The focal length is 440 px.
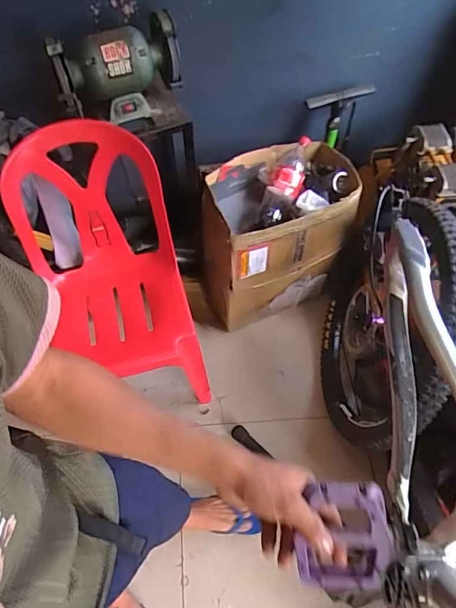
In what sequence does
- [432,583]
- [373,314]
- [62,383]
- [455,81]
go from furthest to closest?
[455,81]
[373,314]
[432,583]
[62,383]

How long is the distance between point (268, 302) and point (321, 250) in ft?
0.856

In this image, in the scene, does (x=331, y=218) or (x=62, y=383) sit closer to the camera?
(x=62, y=383)

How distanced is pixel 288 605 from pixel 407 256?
1131mm

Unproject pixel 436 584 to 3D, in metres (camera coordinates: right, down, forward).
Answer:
(0.247, 0.333, 0.532)

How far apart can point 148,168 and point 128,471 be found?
0.748m

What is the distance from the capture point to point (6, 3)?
3.622ft

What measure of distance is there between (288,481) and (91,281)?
0.939 metres

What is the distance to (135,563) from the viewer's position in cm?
63.9

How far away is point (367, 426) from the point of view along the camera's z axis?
1.173 metres

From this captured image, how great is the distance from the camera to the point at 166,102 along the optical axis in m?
1.182

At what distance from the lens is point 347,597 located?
119.5 centimetres

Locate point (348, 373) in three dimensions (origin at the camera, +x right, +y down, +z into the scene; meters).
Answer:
(0.392, 0.226, 1.454)

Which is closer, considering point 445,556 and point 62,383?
point 62,383

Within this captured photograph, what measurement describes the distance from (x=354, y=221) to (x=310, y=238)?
0.159 metres

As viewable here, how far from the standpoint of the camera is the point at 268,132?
138.9cm

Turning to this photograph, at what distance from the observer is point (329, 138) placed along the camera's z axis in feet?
4.705

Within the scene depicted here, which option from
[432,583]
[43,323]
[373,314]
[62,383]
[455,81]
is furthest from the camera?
[455,81]

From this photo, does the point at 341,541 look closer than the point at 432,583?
Yes

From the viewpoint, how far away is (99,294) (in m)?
1.226

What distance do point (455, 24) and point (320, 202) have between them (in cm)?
58.5

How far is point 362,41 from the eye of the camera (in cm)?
126.5

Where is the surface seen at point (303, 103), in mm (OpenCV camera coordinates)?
(213, -573, 1279)
